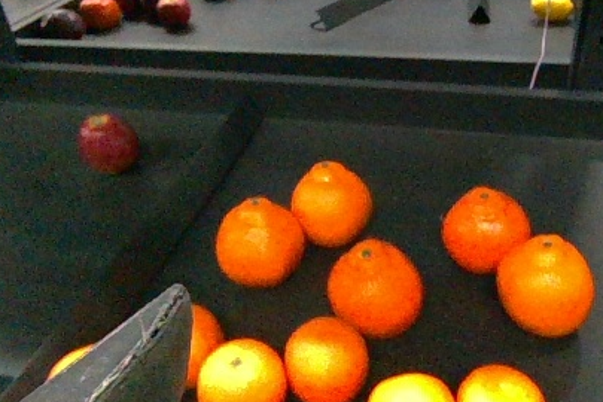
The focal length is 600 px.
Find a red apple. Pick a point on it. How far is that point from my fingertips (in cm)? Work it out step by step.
Where the fingertips would meet: pixel (432, 311), depth ≈ 10.0 cm
Red apple: pixel (109, 142), depth ≈ 87.4 cm
Ahead = object depth - fingertip depth = 87.4 - 10.0 = 77.4 cm
Right of the fingertips ≈ -41.7 cm
Down from the fingertips ≈ -7.6 cm
Distance = √(ahead² + right² + down²) = √(77.4² + (-41.7)² + (-7.6)²) = 88.2 cm
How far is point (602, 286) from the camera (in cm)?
66.9
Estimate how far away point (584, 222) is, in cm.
76.9
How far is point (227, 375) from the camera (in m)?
0.501
